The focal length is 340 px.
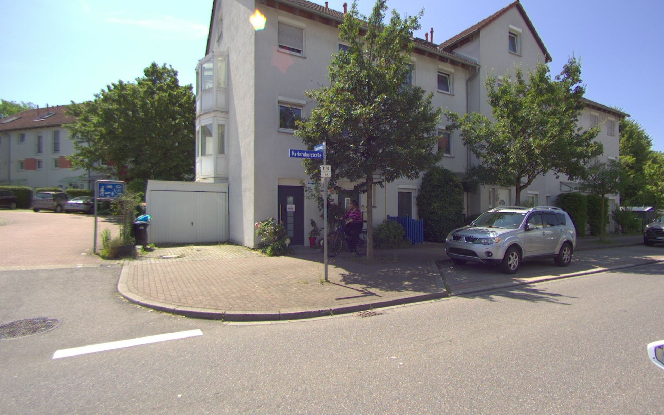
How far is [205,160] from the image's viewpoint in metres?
14.6

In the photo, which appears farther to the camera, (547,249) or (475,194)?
(475,194)

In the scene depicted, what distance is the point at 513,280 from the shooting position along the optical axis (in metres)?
7.70

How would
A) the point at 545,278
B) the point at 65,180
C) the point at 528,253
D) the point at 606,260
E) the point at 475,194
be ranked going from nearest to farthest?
1. the point at 545,278
2. the point at 528,253
3. the point at 606,260
4. the point at 475,194
5. the point at 65,180

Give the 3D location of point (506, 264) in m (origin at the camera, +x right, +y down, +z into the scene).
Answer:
(4.34, 1.32, 8.58)

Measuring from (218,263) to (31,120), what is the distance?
4078 centimetres

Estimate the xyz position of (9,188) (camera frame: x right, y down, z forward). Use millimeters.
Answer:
(-28228, -1798, 29608)

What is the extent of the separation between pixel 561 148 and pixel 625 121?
131 ft

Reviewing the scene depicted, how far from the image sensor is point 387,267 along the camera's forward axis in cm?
827

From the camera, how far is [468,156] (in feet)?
55.2

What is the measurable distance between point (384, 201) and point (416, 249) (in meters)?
3.39

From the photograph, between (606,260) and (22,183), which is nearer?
(606,260)

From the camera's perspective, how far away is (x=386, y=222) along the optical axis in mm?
12993

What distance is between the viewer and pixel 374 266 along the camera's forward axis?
8366mm

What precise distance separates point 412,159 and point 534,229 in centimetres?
403

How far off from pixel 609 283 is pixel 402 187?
8.49 metres

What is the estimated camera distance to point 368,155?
9429 mm

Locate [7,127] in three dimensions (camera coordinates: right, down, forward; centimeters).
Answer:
(-3391, -827, 3530)

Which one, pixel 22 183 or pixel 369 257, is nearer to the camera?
pixel 369 257

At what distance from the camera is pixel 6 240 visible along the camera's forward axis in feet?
35.4

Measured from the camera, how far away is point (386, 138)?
29.2ft

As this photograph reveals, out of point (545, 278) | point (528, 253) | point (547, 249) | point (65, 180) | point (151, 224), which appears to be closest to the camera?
point (545, 278)

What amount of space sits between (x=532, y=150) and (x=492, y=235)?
464 cm
